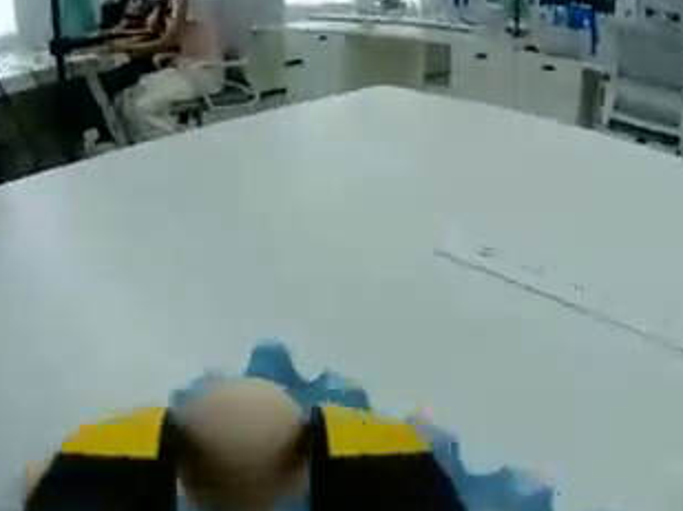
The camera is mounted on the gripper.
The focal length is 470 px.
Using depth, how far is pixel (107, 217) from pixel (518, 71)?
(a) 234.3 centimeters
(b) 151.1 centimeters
(a) 234.3 centimeters
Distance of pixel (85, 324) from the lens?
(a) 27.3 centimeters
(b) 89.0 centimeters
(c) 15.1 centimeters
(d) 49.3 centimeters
(a) 27.3 centimeters
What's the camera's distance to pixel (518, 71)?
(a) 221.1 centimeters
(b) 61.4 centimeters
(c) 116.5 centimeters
(a) 221.1 centimeters
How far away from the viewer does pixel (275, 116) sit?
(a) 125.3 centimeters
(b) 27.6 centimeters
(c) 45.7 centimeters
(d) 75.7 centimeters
(d) 75.7 centimeters
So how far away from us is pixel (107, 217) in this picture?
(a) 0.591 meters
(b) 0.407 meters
(b) 0.407 meters
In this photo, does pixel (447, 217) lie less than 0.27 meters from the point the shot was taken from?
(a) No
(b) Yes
(a) No
